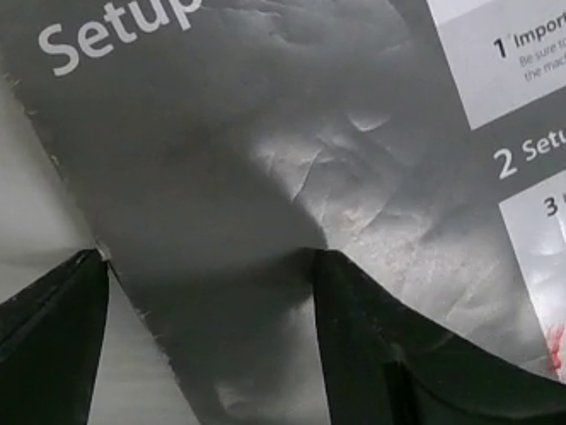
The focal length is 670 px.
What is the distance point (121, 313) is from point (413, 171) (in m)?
0.07

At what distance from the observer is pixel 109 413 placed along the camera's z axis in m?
0.16

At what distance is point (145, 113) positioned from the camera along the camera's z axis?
142 mm

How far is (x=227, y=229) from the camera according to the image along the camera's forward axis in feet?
0.49

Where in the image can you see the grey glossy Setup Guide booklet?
(195, 79)

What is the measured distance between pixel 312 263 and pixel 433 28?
59mm

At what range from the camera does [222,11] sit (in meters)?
0.14

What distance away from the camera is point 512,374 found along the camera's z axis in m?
0.08

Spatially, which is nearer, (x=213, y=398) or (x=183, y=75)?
(x=183, y=75)

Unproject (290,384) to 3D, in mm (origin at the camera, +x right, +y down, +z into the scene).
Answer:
(2, 43, 168)

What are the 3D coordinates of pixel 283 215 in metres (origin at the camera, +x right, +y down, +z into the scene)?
(0.000, 0.001, 0.152)

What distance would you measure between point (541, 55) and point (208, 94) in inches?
2.97

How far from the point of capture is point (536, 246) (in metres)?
0.17

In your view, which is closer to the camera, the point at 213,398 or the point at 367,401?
the point at 367,401

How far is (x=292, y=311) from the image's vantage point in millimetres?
161

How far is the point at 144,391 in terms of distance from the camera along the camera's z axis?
16.3 centimetres

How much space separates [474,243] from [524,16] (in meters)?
0.05
